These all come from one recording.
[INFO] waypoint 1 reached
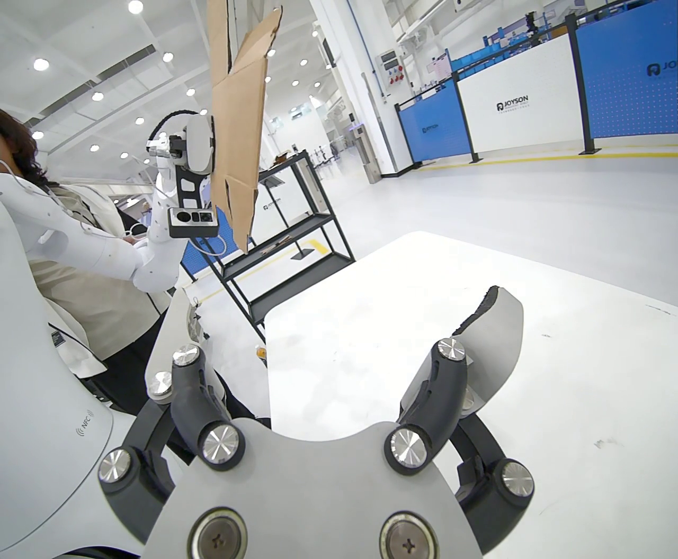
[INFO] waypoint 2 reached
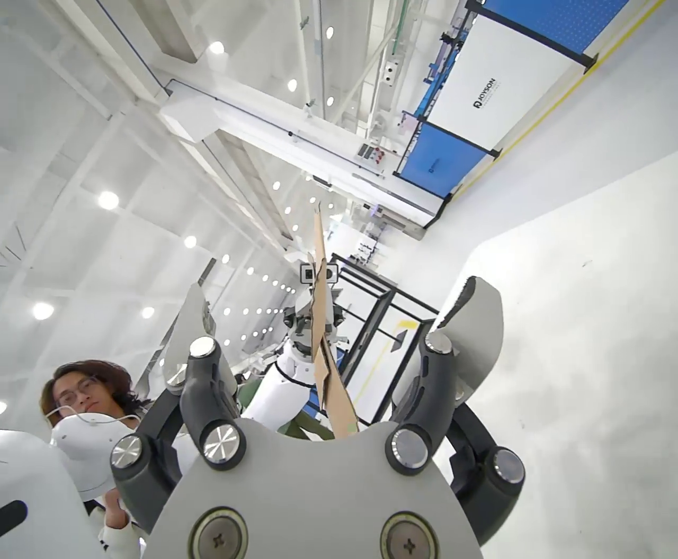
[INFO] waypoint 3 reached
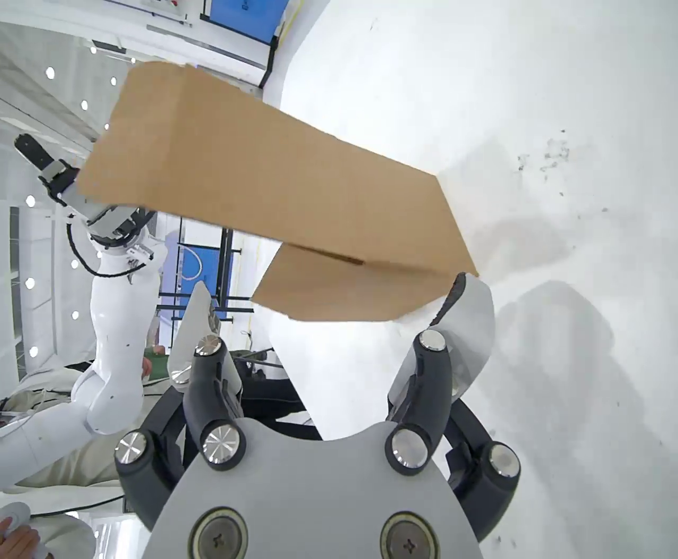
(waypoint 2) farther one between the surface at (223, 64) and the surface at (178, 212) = The surface at (178, 212)
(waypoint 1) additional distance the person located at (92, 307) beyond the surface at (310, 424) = 27 centimeters
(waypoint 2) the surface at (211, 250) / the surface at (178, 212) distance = 97 centimeters
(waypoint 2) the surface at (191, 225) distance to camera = 397 centimeters
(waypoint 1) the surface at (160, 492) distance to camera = 6 centimeters
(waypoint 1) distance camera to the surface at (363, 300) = 64 centimeters
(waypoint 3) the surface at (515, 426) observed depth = 12 centimeters
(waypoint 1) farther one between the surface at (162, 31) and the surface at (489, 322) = The surface at (162, 31)
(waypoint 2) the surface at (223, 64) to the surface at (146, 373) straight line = 470 centimeters
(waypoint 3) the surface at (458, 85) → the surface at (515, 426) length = 20 centimeters
